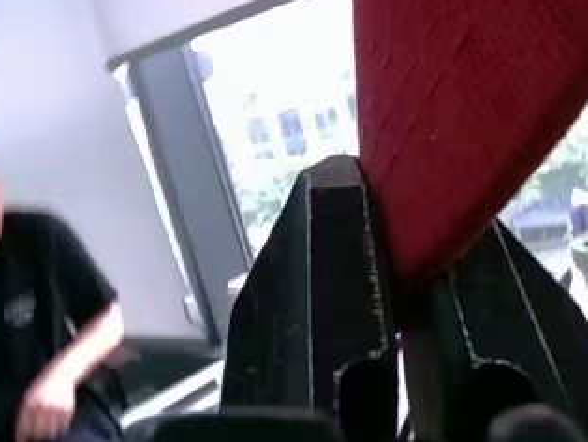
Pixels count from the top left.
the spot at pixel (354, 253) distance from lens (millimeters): 72
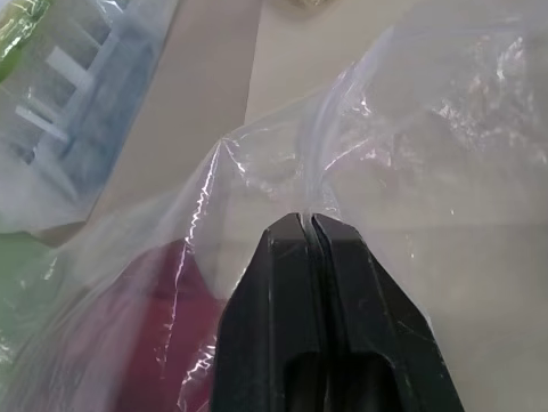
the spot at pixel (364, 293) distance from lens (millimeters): 66
